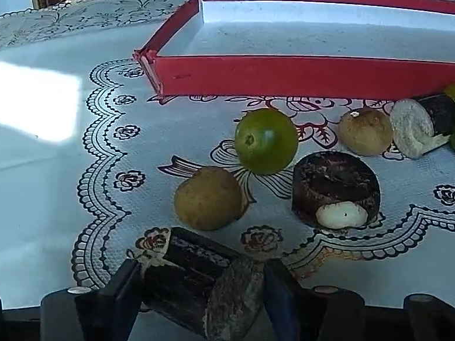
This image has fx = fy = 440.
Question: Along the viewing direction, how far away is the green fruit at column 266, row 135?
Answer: Approximately 21.4 cm

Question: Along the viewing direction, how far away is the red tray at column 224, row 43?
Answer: Approximately 38.7 cm

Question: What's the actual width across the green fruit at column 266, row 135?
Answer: Approximately 3.3 cm

